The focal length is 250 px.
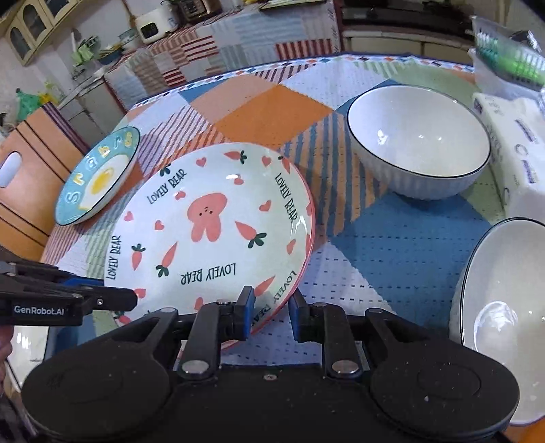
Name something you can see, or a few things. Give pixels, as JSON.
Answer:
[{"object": "tissue pack", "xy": [511, 153]}, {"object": "wooden chair", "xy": [27, 170]}, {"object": "plastic basket", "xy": [508, 58]}]

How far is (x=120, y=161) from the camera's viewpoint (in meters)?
0.35

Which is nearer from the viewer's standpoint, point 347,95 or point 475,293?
point 475,293

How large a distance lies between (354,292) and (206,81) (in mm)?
475

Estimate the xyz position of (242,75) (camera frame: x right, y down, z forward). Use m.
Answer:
(-0.048, -0.296, 0.397)

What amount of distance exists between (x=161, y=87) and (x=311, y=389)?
1.55 meters

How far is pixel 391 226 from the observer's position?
0.18m

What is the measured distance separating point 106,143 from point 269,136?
320 millimetres

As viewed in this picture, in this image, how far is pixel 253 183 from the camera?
22.1 cm

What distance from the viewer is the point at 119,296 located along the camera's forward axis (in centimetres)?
17.3

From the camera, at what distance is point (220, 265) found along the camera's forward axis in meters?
0.19

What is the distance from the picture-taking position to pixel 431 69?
0.921 feet

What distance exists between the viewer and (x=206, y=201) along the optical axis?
243 mm

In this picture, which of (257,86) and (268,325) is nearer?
(268,325)

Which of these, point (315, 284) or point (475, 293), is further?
point (315, 284)

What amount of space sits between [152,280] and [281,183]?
14.4 cm

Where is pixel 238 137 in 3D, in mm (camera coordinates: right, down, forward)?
(-37, -122, 295)

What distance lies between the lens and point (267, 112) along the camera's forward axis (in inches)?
12.06
